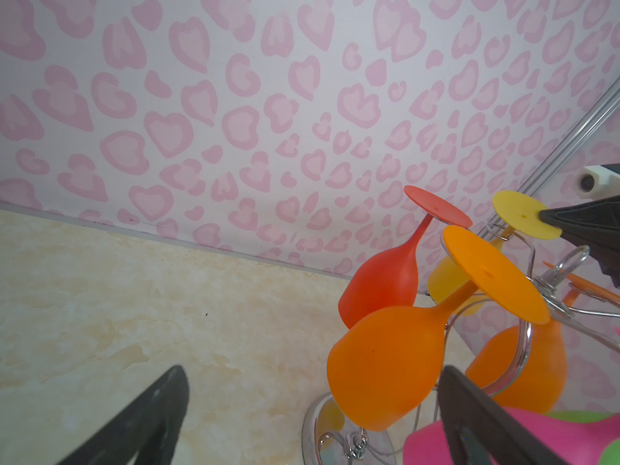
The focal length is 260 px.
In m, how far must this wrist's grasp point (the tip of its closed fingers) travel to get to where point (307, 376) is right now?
0.385

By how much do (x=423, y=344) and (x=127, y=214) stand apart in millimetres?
537

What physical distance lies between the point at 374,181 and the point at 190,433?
54.6cm

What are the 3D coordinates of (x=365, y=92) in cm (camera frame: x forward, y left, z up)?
(50.2, -10.8, 25.4)

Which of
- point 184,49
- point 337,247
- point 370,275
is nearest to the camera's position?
point 370,275

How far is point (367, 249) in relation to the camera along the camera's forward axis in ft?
2.437

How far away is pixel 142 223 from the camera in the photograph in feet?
1.674

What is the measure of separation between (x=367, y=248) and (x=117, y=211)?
0.588 metres

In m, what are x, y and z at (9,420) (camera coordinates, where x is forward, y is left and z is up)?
(0.245, 0.284, -0.167)

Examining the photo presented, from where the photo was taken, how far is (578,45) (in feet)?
1.876

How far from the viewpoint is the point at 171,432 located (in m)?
0.084

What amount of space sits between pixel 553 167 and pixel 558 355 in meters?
0.662

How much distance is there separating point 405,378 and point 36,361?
1.267 feet

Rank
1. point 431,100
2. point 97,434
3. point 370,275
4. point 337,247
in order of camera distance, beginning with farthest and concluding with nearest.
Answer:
1. point 337,247
2. point 431,100
3. point 370,275
4. point 97,434

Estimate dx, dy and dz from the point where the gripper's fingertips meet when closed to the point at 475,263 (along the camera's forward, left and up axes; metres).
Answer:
(0.069, -0.105, 0.033)

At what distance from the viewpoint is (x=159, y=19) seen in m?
0.362

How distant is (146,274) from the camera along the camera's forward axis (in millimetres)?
433

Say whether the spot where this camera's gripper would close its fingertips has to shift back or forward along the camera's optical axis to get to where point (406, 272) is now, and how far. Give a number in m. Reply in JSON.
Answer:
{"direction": "forward", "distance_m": 0.199}

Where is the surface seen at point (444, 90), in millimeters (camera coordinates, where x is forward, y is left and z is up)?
(547, -282, 279)

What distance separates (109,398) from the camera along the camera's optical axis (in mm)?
292

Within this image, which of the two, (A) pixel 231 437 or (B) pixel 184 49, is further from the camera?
(B) pixel 184 49

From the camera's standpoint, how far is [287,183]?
0.557m

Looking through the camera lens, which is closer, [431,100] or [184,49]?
[184,49]

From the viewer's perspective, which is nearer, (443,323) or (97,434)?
(97,434)

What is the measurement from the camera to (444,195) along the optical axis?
2.331 feet

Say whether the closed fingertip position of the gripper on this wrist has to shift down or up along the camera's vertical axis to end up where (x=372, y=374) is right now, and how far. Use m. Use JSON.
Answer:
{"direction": "down", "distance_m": 0.055}

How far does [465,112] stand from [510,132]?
16.9cm
